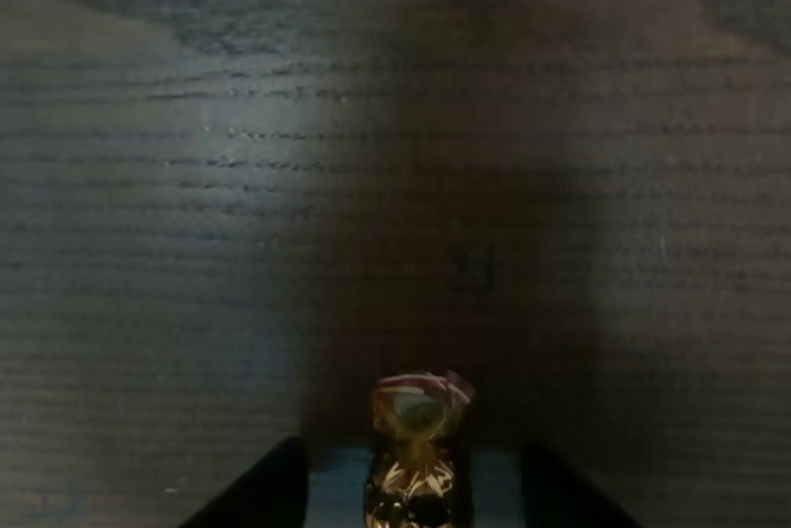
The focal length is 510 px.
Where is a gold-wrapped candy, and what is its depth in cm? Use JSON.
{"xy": [417, 486], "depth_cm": 7.7}
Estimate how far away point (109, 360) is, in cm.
9.7
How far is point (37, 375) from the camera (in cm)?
9.8
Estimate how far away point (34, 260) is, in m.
0.092
